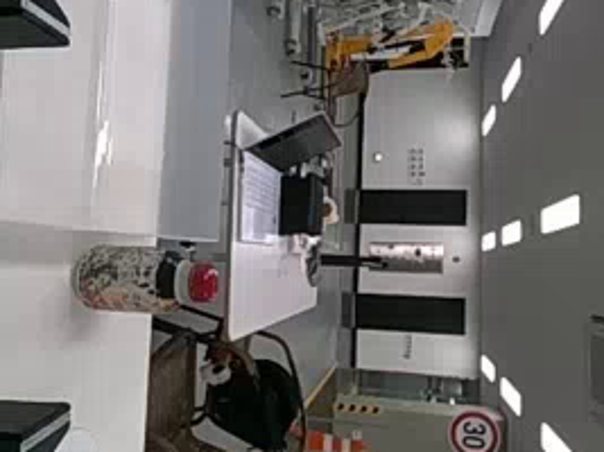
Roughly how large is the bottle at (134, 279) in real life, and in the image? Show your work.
Actual span ≈ 13.8 cm
Edge pixels: (72, 275), (217, 285)
Apparent span = sqrt((217 - 72)^2 + (285 - 275)^2) = 145 px
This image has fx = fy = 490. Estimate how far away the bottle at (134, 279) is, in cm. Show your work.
Distance = focal length * actual span / apparent span = 490 * 13.8 / 145 = 46.6 cm
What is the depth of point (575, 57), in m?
4.342
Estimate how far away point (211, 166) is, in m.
0.614
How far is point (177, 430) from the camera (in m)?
1.561
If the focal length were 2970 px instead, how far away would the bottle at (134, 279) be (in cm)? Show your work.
Distance = focal length * actual span / apparent span = 2970 * 13.8 / 145 = 282.7 cm
